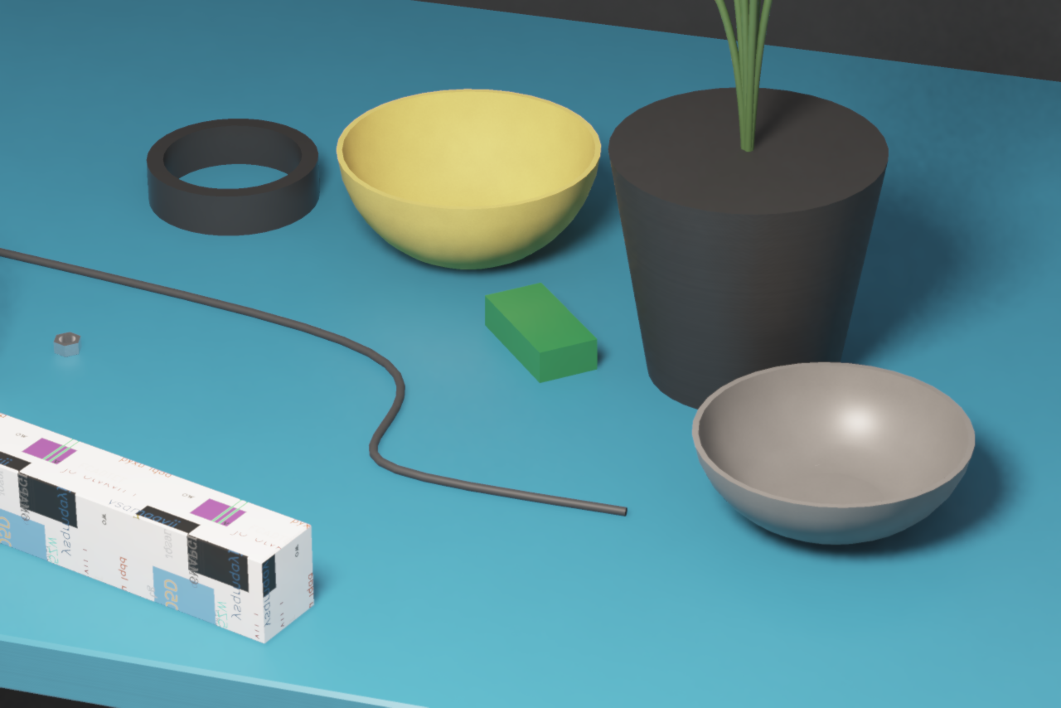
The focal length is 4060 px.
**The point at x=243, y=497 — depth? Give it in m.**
About 1.97 m

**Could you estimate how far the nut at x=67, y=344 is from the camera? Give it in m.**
About 2.08 m

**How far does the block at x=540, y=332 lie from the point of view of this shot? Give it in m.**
About 2.07 m

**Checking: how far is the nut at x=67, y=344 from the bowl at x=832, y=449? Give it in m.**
About 0.40 m

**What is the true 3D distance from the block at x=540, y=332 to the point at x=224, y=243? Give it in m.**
About 0.22 m

